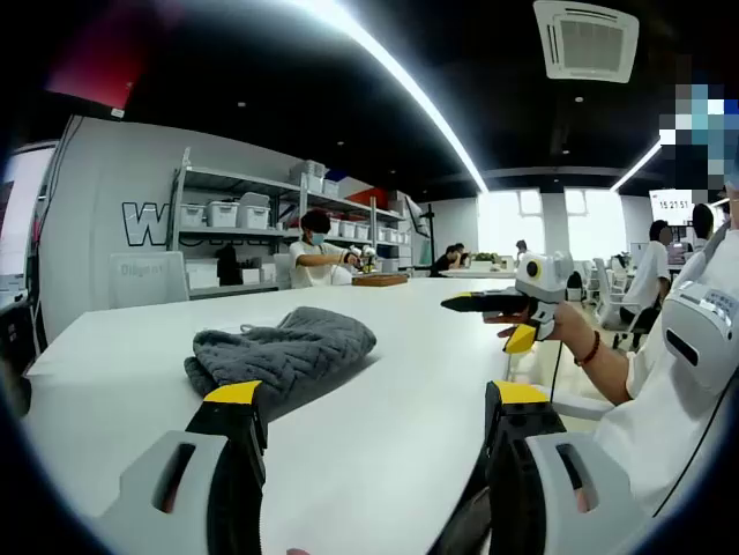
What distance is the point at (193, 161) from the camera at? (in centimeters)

196.5 cm.

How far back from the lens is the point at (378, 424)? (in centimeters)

20.7 cm.

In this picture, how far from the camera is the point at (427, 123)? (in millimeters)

2853 mm.

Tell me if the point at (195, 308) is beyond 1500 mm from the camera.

No.

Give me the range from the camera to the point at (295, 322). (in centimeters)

40.0 cm.

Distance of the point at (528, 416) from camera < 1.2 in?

No.

